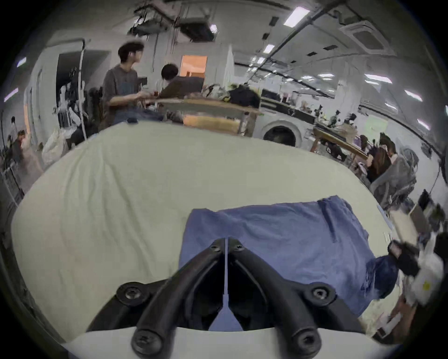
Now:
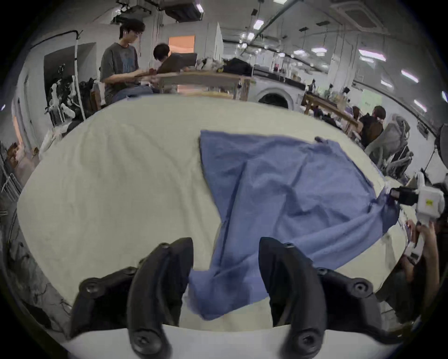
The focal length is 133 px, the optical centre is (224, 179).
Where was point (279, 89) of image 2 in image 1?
[287, 122]
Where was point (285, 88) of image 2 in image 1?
[294, 121]
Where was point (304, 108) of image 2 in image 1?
[313, 139]
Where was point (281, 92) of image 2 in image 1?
[289, 125]
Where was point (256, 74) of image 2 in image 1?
[264, 105]
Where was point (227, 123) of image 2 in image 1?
[224, 183]
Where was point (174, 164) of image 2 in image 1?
[153, 257]
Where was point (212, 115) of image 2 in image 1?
[210, 166]
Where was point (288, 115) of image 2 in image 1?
[296, 157]
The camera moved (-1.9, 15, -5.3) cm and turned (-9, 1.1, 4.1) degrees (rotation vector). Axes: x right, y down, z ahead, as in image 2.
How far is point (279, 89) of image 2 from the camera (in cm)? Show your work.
Same point in image 1: (287, 122)
Lens distortion: too large to triangulate
Depth by eye: about 102.6 cm
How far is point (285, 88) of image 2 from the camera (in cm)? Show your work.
Same point in image 1: (294, 121)
Lens distortion: too large to triangulate
Depth by eye: about 100.8 cm
